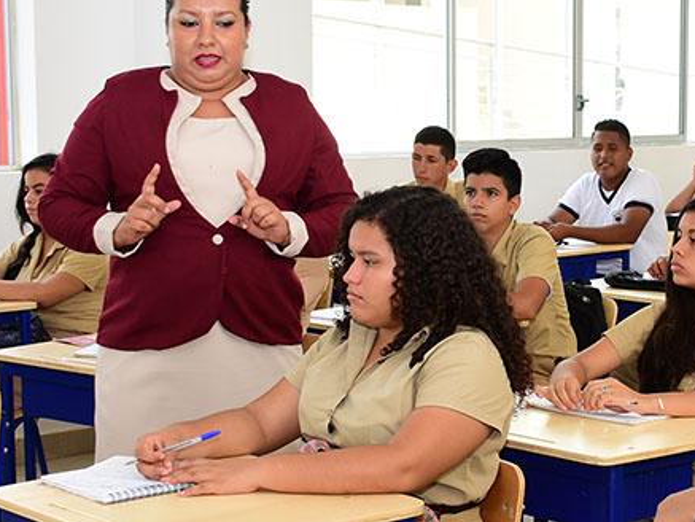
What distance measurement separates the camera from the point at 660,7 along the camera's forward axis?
8.83 metres

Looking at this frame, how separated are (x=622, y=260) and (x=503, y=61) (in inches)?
63.1

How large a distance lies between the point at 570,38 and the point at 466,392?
20.2ft

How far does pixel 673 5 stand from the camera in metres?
8.86

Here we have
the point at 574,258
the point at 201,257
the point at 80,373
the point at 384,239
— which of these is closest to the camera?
the point at 384,239

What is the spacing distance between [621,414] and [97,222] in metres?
1.11

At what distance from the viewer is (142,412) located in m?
3.32

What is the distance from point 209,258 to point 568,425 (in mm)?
788

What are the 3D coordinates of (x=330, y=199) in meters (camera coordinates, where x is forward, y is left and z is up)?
(3.43, 0.04, 0.13)

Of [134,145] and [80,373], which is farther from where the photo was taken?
[80,373]

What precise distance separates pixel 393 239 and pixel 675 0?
21.7ft

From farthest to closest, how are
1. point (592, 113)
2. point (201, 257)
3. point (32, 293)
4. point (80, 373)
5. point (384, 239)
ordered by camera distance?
1. point (592, 113)
2. point (32, 293)
3. point (80, 373)
4. point (201, 257)
5. point (384, 239)

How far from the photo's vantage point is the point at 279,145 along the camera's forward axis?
3.33 meters

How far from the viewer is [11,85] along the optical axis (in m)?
6.53

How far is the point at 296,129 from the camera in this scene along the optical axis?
336cm

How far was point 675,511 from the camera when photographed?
1985 mm

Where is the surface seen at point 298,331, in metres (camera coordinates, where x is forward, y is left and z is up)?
(3.47, 0.10, -0.15)

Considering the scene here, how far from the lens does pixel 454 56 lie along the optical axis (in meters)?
8.01

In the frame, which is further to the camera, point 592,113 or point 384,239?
point 592,113

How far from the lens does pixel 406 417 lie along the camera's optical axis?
8.56 feet

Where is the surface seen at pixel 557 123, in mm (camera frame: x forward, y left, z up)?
(8461, -1103, 725)

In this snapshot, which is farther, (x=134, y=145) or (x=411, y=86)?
(x=411, y=86)

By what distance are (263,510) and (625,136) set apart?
5285 mm
